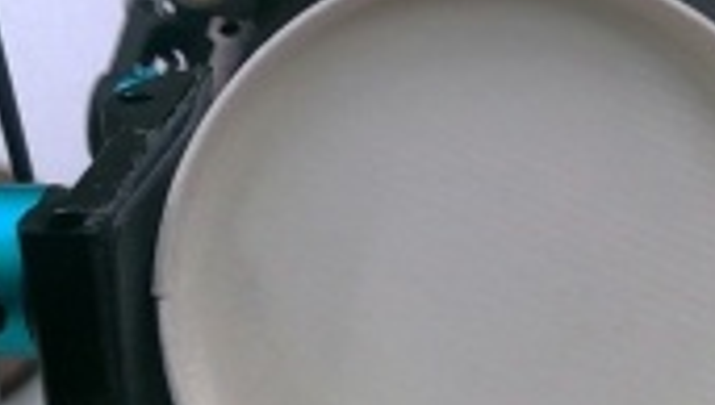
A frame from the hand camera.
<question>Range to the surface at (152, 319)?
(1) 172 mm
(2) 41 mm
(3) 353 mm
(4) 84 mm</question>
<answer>(4) 84 mm</answer>
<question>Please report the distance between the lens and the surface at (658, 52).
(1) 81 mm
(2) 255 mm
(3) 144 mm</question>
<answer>(1) 81 mm</answer>
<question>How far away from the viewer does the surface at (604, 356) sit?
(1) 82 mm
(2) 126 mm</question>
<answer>(1) 82 mm</answer>
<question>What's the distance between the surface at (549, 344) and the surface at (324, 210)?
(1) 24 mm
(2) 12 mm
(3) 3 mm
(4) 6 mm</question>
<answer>(1) 24 mm</answer>
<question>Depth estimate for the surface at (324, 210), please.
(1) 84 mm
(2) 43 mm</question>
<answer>(1) 84 mm</answer>
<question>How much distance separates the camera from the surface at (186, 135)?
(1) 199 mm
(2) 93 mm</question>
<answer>(2) 93 mm</answer>
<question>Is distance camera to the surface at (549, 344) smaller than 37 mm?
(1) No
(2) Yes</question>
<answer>(1) No</answer>
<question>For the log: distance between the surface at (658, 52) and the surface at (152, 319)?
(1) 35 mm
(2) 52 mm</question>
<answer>(2) 52 mm</answer>
